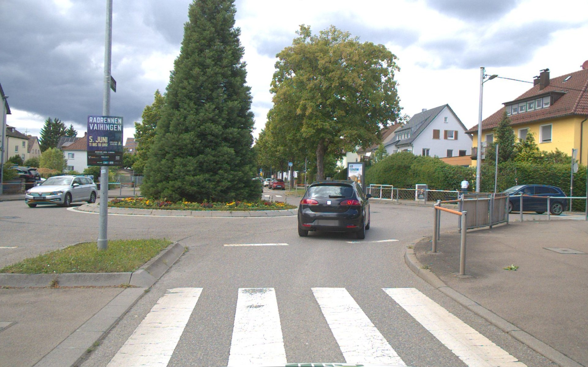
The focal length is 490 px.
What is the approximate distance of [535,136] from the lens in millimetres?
43161

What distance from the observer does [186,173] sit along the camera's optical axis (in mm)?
21680

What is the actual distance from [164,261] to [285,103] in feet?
120

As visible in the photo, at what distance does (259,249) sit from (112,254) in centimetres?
314

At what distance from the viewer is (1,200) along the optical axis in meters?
29.3

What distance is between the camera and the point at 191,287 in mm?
6927

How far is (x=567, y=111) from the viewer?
38929mm

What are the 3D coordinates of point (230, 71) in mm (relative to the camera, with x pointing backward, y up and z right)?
(-23920, 5041, -3293)

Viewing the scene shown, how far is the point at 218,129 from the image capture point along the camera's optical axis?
72.2ft

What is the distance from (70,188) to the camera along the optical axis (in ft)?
78.2

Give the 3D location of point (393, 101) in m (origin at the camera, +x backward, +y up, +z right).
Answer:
(-45.96, 7.00, 8.77)

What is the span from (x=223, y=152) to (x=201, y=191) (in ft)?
6.26

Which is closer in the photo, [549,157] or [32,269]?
[32,269]

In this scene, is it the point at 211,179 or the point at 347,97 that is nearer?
the point at 211,179

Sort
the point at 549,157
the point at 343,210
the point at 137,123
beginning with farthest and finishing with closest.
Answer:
the point at 137,123
the point at 549,157
the point at 343,210

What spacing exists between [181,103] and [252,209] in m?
6.12

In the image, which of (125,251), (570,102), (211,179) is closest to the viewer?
(125,251)

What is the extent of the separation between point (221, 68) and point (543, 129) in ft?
103

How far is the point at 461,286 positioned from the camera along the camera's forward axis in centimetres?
696

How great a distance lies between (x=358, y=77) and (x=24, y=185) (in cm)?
2863

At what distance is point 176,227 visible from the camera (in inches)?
594

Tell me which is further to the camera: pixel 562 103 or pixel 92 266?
pixel 562 103

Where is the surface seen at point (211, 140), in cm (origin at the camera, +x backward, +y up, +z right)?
(-2232, 173, -396)
